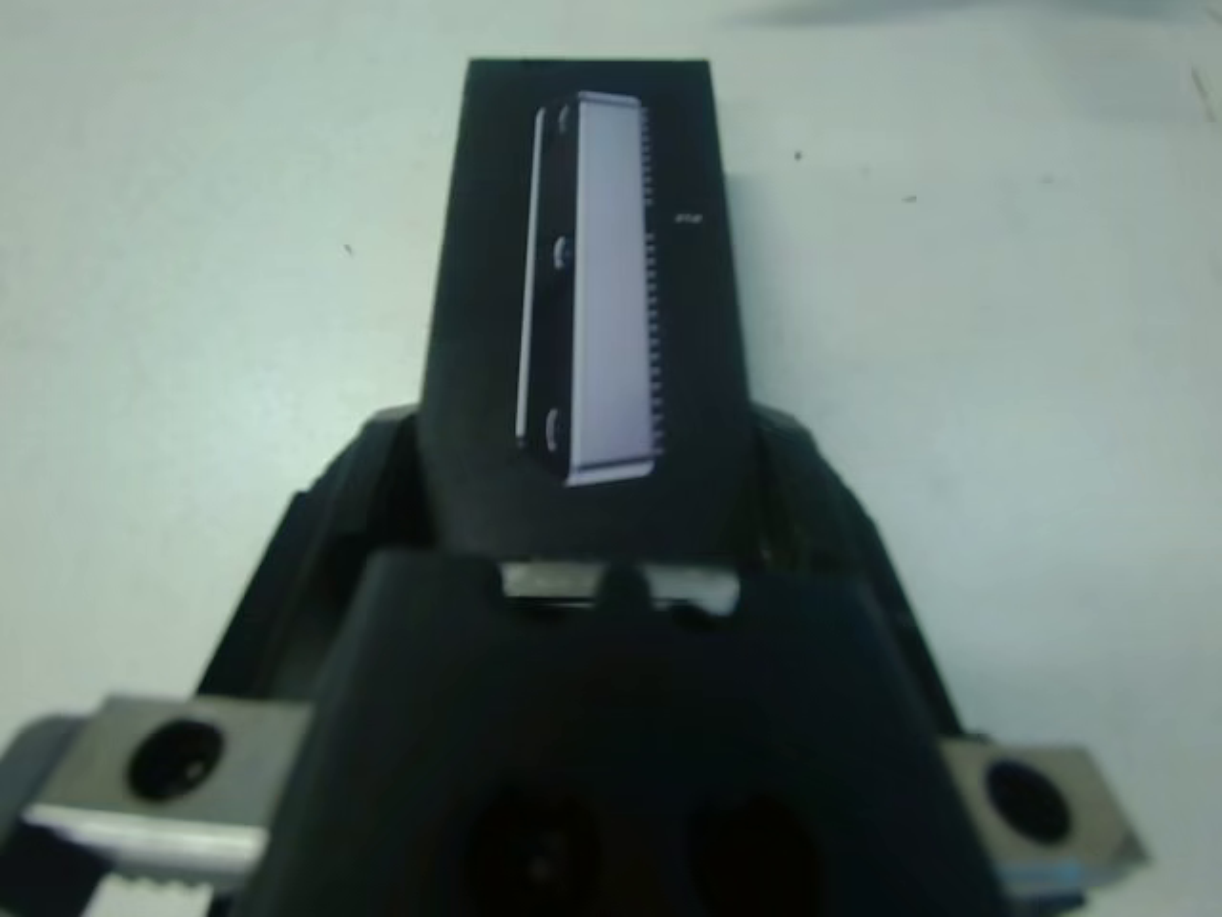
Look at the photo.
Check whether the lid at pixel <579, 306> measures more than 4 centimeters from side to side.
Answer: yes
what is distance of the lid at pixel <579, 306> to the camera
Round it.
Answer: around 0.10 meters
